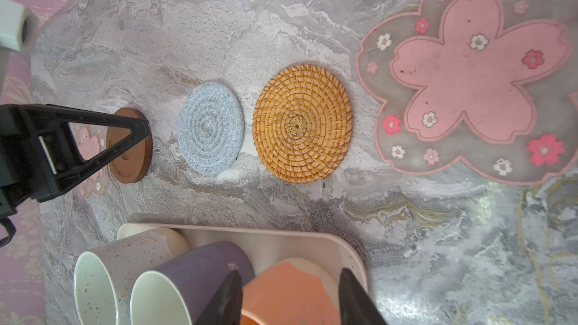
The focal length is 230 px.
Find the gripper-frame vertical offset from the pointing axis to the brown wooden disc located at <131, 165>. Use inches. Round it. The gripper's vertical error to the brown wooden disc located at <131, 165>, expressed in its own frame, is 4 inches down.
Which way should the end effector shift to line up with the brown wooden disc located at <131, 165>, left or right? Left.
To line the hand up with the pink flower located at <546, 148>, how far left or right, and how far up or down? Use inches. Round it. Right by 6 inches; up by 1 inch.
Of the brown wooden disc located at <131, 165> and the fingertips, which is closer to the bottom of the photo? The fingertips are nearer the bottom of the photo than the brown wooden disc located at <131, 165>.
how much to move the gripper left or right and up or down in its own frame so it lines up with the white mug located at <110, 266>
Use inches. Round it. Aligning the claw with the white mug located at <110, 266> in the tool frame takes 7 inches left and 4 inches down.
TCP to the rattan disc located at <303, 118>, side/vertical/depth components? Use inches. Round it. Right by 1 inch; up by 0 inches; forward by 6 inches.
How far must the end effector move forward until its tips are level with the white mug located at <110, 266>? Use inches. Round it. 4 inches.
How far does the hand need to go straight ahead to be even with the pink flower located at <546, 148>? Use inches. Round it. 3 inches.
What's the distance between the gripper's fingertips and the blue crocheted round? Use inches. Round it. 9 inches.
